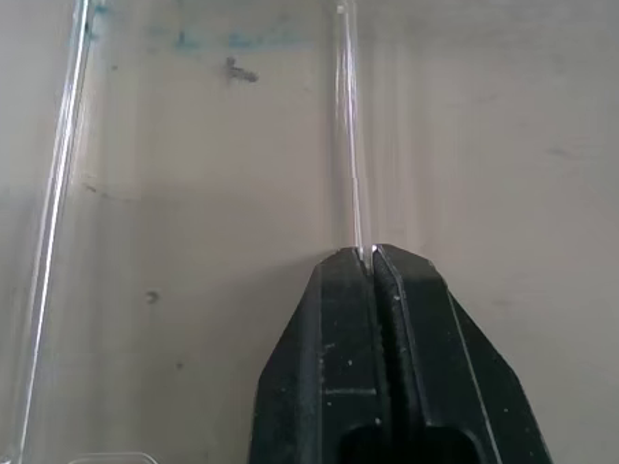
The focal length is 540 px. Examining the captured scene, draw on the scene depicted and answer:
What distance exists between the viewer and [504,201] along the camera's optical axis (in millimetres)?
108

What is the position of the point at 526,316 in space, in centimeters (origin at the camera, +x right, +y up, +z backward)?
(4.0, -1.6, -9.9)

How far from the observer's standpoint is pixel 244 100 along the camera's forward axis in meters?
0.114

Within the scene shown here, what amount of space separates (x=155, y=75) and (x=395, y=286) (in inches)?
2.80

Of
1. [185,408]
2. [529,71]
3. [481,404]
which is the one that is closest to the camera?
[481,404]

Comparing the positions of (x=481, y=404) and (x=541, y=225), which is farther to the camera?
(x=541, y=225)

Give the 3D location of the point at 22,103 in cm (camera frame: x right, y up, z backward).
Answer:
(-5.8, 2.6, -11.1)

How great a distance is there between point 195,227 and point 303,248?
2.1cm

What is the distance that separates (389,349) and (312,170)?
52 millimetres

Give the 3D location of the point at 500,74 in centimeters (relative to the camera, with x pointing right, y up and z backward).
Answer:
(4.2, 3.5, -11.8)

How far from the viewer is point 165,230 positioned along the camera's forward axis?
0.343ft

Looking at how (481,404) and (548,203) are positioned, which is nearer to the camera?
(481,404)

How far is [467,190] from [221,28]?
0.064 meters

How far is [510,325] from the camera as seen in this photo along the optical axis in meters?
0.099

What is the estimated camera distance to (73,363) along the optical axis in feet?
0.315

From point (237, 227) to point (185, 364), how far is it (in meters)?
0.027

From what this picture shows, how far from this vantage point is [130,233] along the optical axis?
0.342 feet

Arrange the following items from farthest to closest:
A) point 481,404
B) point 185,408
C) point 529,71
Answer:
point 529,71
point 185,408
point 481,404

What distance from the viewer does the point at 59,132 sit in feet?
0.361

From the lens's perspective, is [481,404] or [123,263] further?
[123,263]

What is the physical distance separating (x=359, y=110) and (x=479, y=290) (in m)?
0.044

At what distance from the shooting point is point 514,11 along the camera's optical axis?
12.4 centimetres

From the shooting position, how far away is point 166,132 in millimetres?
111
